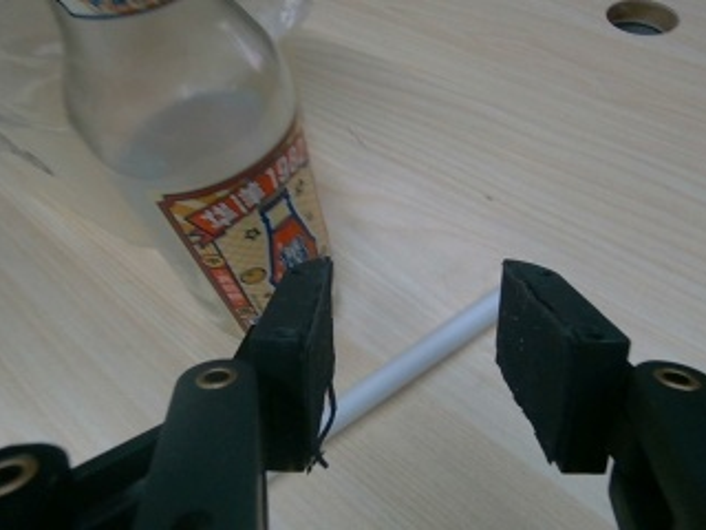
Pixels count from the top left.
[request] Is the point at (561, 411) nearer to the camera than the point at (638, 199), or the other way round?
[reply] point at (561, 411)
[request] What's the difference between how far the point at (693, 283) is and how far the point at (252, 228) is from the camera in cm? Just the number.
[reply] 4.9
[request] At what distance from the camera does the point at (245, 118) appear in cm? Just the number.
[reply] 14.5
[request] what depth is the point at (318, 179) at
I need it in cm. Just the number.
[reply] 28.0
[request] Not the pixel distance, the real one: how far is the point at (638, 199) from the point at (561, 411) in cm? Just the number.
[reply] 21.9
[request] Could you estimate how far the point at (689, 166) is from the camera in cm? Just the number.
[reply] 25.6
